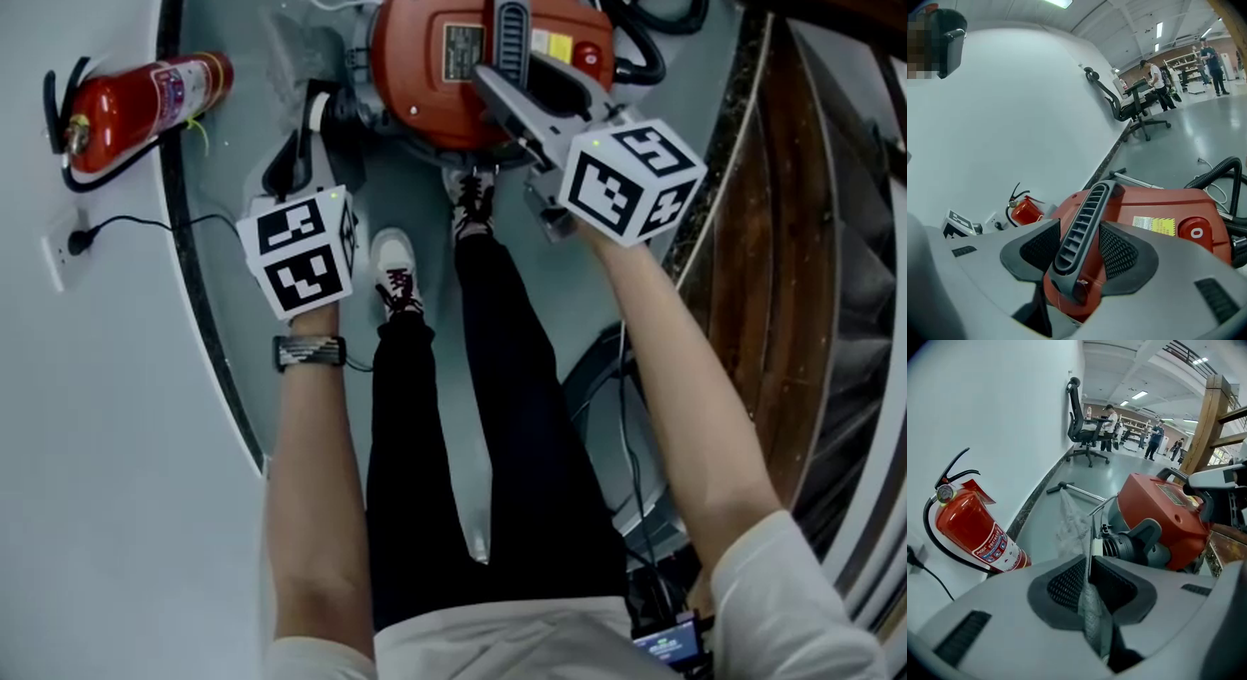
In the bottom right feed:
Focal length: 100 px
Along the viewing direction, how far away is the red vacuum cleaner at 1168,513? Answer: Estimated at 9.8 cm.
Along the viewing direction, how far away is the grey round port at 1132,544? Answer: Estimated at 11.7 cm.
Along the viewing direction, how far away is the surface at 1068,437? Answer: Estimated at 150.4 cm.
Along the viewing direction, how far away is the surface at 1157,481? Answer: Estimated at 16.9 cm.
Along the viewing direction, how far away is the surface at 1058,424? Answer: Estimated at 94.5 cm.
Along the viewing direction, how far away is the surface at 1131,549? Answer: Estimated at 11.3 cm.
